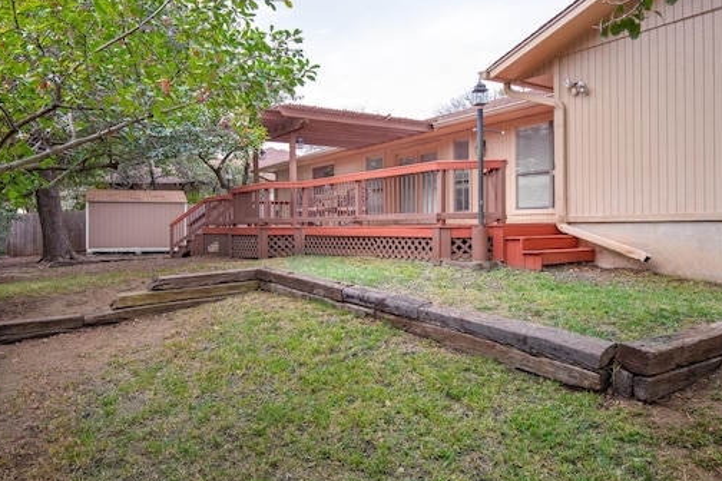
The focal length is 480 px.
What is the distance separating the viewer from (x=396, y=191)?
25.0ft

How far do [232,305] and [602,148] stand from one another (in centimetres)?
535

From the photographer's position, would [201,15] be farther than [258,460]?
Yes

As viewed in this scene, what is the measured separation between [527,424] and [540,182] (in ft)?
23.2

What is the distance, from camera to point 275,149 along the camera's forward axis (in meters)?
29.5

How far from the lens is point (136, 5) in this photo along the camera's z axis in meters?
3.02

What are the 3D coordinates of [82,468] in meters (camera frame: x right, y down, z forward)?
(-1.57, 1.28, 2.59)

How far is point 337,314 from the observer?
4639mm

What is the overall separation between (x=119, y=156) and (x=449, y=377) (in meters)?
8.54

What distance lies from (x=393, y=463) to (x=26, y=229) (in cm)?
1872

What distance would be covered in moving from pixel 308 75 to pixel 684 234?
488 centimetres

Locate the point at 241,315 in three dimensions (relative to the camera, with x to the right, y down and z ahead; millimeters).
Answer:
(-1277, 796, 4984)

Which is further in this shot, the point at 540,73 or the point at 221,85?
the point at 540,73

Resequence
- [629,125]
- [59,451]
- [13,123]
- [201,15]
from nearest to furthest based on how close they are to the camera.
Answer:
[13,123]
[59,451]
[201,15]
[629,125]

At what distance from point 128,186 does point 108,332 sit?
16.2 meters

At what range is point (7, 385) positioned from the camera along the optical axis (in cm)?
379

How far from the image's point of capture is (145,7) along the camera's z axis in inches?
129

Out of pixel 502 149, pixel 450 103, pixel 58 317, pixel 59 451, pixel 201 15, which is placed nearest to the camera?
pixel 59 451

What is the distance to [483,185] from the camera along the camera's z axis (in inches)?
262

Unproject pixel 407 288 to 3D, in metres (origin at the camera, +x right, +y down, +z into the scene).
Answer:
(0.49, 0.51, 5.17)

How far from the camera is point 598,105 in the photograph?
6809 millimetres

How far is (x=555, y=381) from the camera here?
3.05 metres

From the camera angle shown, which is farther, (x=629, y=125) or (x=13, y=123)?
(x=629, y=125)
